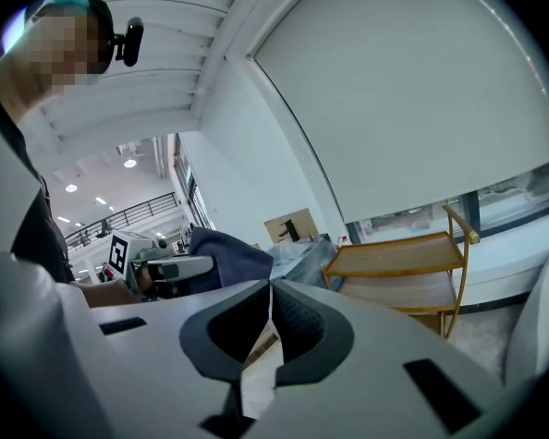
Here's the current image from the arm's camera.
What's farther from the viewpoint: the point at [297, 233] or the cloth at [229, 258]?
The point at [297, 233] is the more distant one.

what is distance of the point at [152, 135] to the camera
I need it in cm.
134.2 cm, roughly.

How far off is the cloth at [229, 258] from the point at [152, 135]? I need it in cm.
Looks like 229.5 cm.

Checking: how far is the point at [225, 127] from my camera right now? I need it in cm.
Somewhere near 134.5 cm.

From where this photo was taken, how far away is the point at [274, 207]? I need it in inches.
50.4 in or so.

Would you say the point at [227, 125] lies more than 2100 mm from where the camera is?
No.

